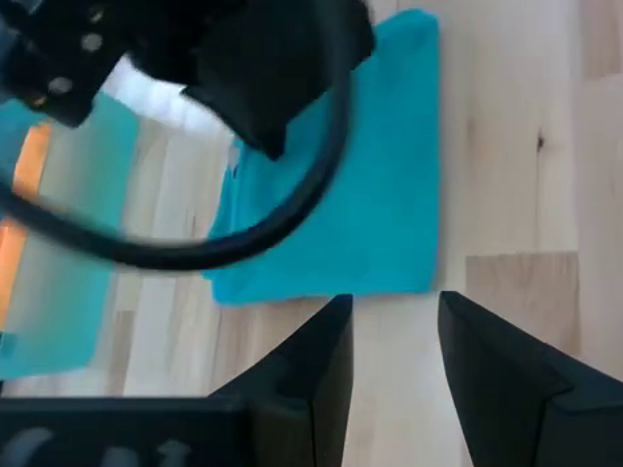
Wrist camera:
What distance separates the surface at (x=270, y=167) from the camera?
28.1 centimeters.
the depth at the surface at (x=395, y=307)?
The depth is 21.1 centimeters.
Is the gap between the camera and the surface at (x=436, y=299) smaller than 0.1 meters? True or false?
false
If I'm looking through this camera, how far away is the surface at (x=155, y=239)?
36.1 centimeters.
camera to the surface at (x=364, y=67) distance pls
Maybe 25.2 centimeters.
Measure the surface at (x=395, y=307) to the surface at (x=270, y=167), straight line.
Roughly 12.6 centimeters in a straight line.
